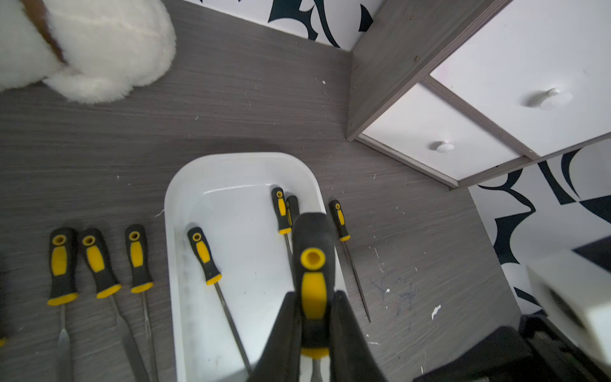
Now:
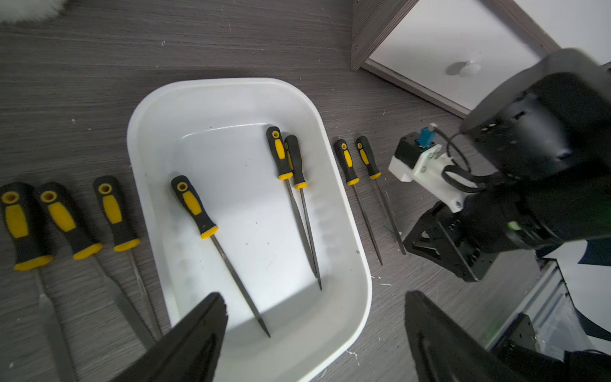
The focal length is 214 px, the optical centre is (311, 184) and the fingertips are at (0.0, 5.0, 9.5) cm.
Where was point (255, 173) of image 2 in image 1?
[259, 227]
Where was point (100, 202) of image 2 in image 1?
[127, 247]
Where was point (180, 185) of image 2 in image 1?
[195, 236]
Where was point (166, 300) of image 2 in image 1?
[174, 344]
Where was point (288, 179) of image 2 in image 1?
[287, 233]
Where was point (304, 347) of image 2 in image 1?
out of view
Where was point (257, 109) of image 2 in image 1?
[267, 174]
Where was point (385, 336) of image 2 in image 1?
out of view
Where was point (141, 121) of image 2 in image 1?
[176, 185]
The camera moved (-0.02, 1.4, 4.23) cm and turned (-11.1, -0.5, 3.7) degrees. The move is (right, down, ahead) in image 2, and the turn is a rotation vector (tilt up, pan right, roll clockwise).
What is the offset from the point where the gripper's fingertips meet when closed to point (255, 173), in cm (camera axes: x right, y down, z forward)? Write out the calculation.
Match in image 1: (259, 227)
Lens distortion: small, but non-square pixels can throw off triangulation
Depth: about 24.5 cm
Right of the camera: about -6.4 cm
Down from the camera: about -1.1 cm
From the fingertips = (right, down, depth) - fingertips = (-6.4, -1.1, 24.5) - (0.0, 5.0, 9.5) = (-6.4, -6.1, 15.0) cm
Between the fingers? no
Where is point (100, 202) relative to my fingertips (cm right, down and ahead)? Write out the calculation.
Match in image 1: (127, 247)
Lens distortion: small
With the camera's turn undone = (127, 247) rotated by (11.1, 0.5, -3.7) degrees = (141, 215)
Disparity in x = 141 - 100 = 41 px
Pixels from centre = 141 - 311 = -170 px
Depth = (focal length * move right - pixels from centre * move ahead) / disparity = (214 * (-0.02) - (-170) * 4.23) / 41 = (-4.28 - (-719.1)) / 41 = 714.82 / 41 = 17.4 cm
Right of the camera = (x - centre x) * depth / focal length = (100 - 311) * 17.4 / 214 = -17.2 cm
Down from the camera = (y - centre y) * depth / focal length = (202 - 184) * 17.4 / 214 = 1.5 cm
From the fingertips = (right, down, depth) - fingertips = (-17.2, 1.5, 17.4) - (0.0, 5.0, 9.5) = (-17.2, -3.5, 7.9) cm
Between the fingers? no
